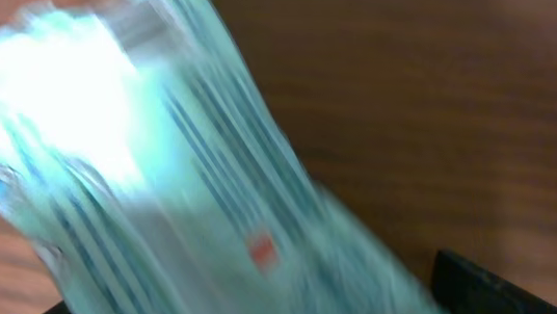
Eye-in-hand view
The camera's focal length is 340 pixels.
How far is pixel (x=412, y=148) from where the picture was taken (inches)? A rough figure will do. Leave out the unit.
4
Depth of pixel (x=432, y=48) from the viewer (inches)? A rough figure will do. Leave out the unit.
4
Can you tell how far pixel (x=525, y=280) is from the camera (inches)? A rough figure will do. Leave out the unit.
4
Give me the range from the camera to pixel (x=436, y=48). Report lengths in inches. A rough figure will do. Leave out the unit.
4
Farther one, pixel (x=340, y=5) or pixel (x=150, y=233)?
pixel (x=340, y=5)
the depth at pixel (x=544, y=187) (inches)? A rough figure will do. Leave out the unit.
4
